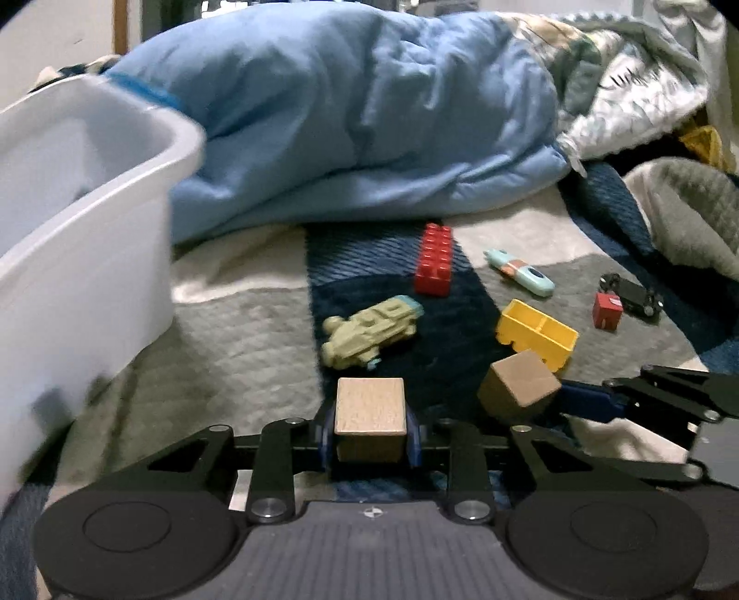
The picture puts the point at (319, 346) at a depth of 20.3 cm.
Between the point at (456, 532) and the white plastic bin at (83, 240), the one more in the foreground is the point at (456, 532).
From where the picture was taken, the point at (119, 287) is about 13.4 cm away.
The camera is separated from the point at (155, 175) by 10.0 cm.
Relative to the camera, the plain wooden cube at (370, 417) sits at a depth of 13.2 cm.
Relative to the camera, the point at (389, 525) sits at a depth of 5.7 cm.
